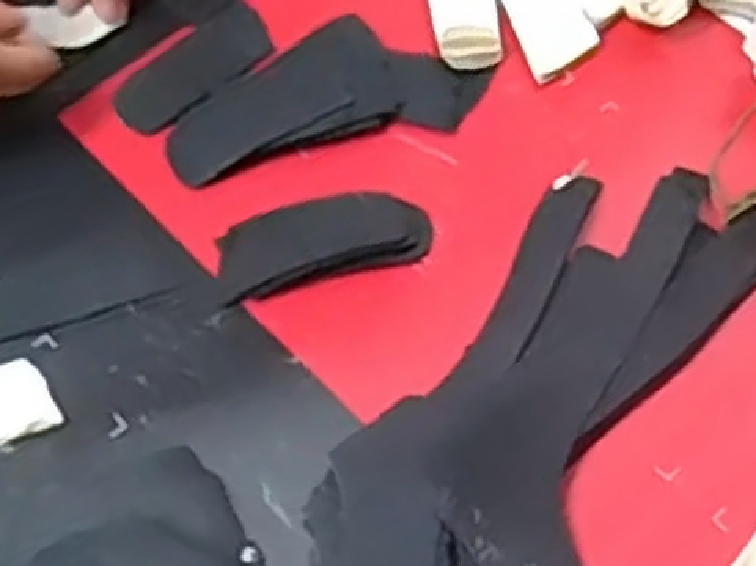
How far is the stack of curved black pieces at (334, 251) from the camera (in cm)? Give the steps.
Endpoints: (214, 280), (432, 226)
Real size ≈ 8.2 cm
Size in the image = sqrt((432 - 214)^2 + (280 - 226)^2) = 225 px
Focal length ≈ 1220 px
Distance from the camera = focal length * real size / size in the image = 1220 * 8.2 / 225 = 44.5 cm
